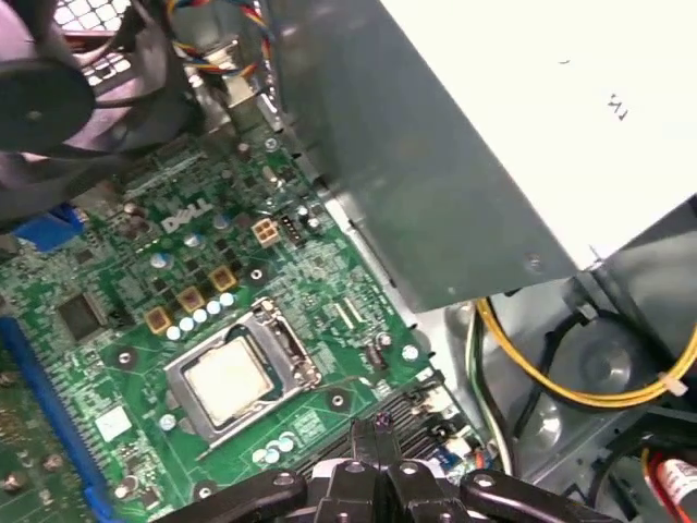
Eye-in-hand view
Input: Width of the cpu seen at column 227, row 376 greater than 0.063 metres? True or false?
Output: false
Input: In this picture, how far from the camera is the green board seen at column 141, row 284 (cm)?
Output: 21.6 centimetres
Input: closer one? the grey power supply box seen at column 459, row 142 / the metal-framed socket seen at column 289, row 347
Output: the grey power supply box
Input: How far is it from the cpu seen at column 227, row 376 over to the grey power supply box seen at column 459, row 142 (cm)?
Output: 15.9 centimetres
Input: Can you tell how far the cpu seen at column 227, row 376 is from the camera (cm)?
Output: 20.6 centimetres
